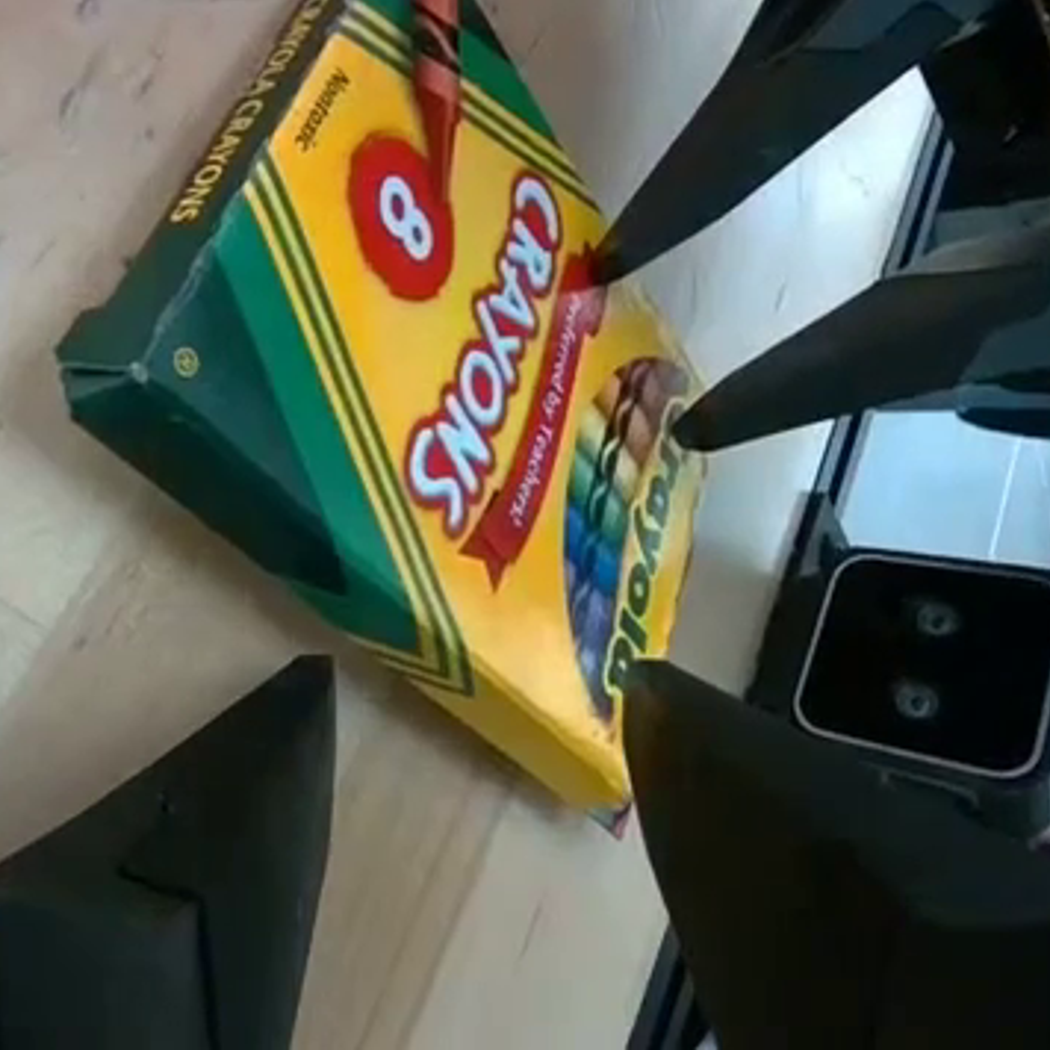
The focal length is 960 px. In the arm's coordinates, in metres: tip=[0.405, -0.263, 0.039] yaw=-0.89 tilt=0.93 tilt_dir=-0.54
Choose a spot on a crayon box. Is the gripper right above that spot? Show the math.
Crayon box: at (358, 361)
Spot straight below the gripper: (482, 691)
Error right in the picture: about -0.019 m
Error up in the picture: about 0.036 m
Picture right, in the arm's axes = (cos(yaw), sin(yaw)) = (cos(-0.89), sin(-0.89)) = (0.629, -0.777)
Picture up, in the arm's axes = (-sin(yaw), cos(yaw)) = (0.777, 0.629)
Move = error right * picture right + error up * picture up = -0.019 * (0.629, -0.777) + 0.036 * (0.777, 0.629) = (0.016, 0.037) m
New position = tip + move = (0.405, -0.263) + (0.016, 0.037) = (0.421, -0.226) m
Distance to move = sqrt(0.016^2 + 0.037^2) = 0.040 m
Lined up (within 0.02 m)? 0.040 >= 0.02, so no
